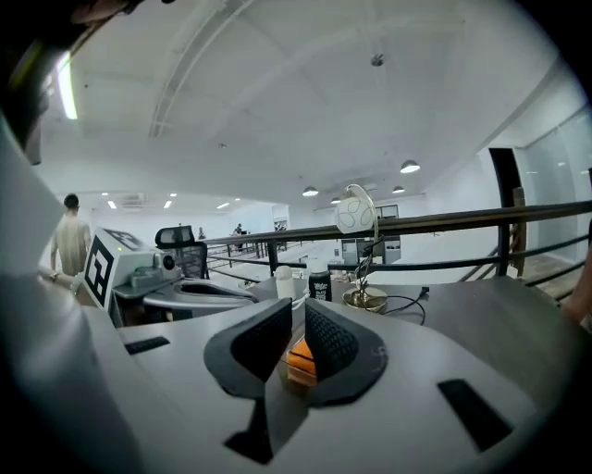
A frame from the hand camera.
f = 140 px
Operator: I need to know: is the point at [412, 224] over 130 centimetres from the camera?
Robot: No.
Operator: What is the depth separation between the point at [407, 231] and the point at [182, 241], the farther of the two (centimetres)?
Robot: 45.3 centimetres.
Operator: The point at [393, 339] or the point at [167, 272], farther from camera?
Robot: The point at [167, 272].
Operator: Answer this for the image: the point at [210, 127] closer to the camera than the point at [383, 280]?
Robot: No.
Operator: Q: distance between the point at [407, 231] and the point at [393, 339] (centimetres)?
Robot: 65.5 centimetres.
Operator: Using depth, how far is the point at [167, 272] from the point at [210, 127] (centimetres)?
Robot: 351.6 centimetres.
